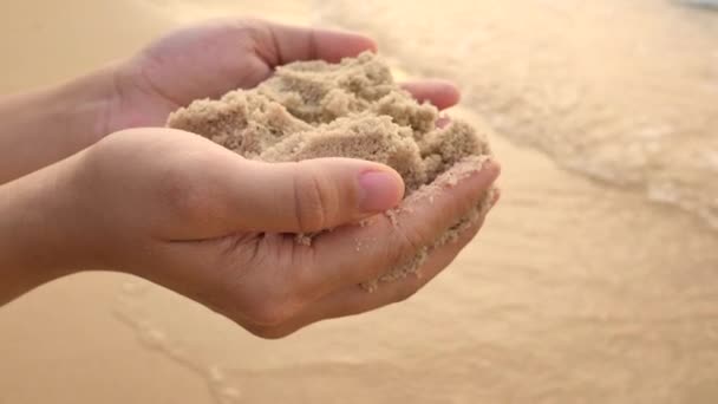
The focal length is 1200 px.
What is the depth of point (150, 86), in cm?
53.2
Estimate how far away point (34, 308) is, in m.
0.536
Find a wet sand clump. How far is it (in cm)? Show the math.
Pixel: (345, 128)
Edges: (180, 109), (480, 163)
Span in pixels = √((480 − 180)² + (163 − 109)²) = 305 px
Actual span ≈ 11.5 cm
Distance from the camera = focal length × actual span / span in pixels = 1200 × 11.5 / 305 = 45.2 cm
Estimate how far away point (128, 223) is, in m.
0.405
